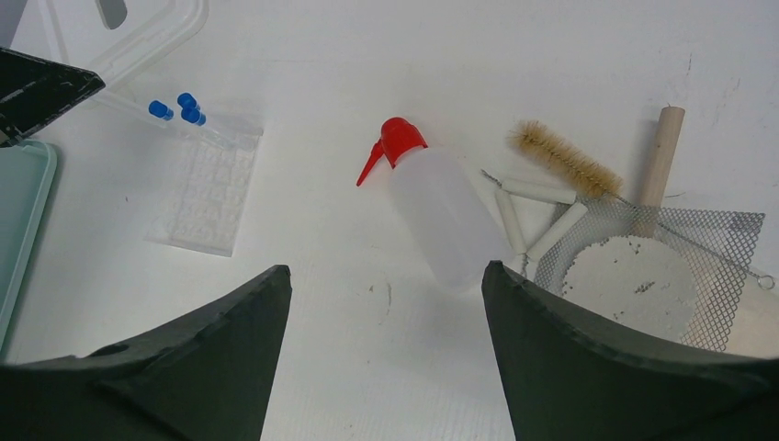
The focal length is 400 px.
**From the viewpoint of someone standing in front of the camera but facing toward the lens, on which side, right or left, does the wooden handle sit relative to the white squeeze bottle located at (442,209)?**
Left

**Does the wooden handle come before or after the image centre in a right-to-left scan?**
Before

